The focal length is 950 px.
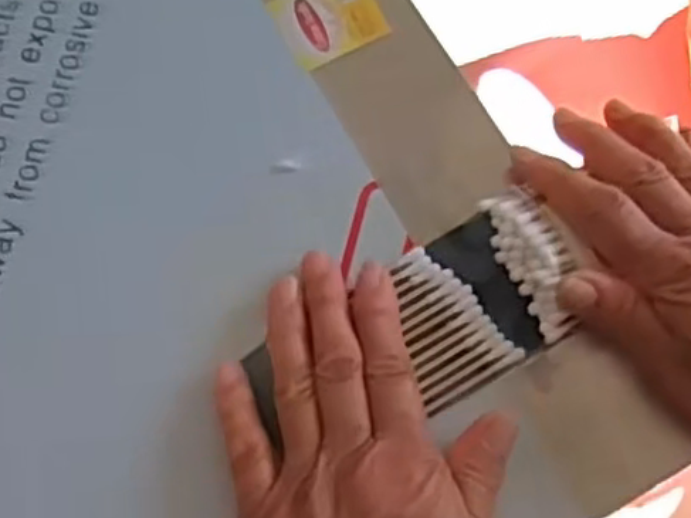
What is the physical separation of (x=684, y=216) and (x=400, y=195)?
113 mm

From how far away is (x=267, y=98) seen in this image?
423 millimetres

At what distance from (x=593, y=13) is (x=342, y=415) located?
0.677 m

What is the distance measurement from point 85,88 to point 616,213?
234mm

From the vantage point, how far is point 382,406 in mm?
357

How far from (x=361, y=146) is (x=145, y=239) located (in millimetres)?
102

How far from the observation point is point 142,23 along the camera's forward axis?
0.426 metres

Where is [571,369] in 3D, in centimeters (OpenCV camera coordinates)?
(8.8, 4.3, 37.0)

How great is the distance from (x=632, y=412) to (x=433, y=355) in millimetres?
80

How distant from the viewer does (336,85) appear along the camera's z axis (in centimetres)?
41.0

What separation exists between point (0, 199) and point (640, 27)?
67.5 cm

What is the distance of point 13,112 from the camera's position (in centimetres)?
41.8

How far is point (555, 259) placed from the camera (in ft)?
1.187

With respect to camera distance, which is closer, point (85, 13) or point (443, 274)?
point (443, 274)

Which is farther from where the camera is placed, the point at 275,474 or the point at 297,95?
the point at 297,95

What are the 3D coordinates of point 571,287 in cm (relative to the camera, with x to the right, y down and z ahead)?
(8.4, 1.1, 35.1)

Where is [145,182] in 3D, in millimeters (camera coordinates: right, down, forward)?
(-88, -34, 417)

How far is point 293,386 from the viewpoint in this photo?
1.181 feet

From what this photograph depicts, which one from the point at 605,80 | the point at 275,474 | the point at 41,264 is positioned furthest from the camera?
the point at 605,80

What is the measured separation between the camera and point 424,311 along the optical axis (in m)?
0.379

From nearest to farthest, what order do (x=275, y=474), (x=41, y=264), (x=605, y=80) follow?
1. (x=275, y=474)
2. (x=41, y=264)
3. (x=605, y=80)

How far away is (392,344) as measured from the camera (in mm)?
367
